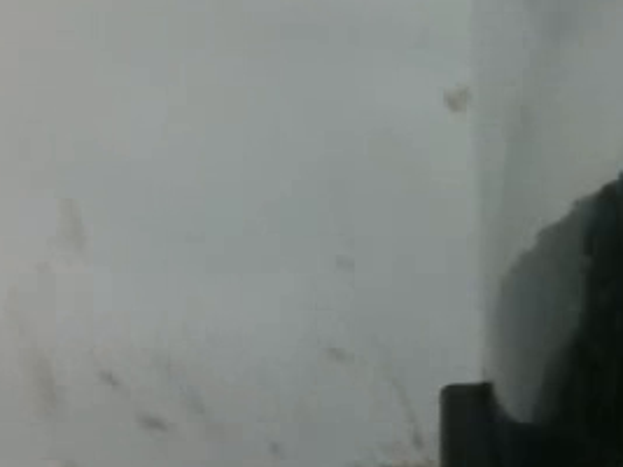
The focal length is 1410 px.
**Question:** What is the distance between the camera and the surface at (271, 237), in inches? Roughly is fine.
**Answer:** 13 inches.

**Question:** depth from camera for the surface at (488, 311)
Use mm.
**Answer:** 282 millimetres.

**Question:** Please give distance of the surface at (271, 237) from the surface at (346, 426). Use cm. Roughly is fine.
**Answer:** 5 centimetres.

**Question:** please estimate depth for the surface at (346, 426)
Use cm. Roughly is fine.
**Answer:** 29 centimetres.

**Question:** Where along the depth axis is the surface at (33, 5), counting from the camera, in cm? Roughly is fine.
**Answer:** 38 centimetres.

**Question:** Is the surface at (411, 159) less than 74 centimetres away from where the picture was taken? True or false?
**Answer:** True.

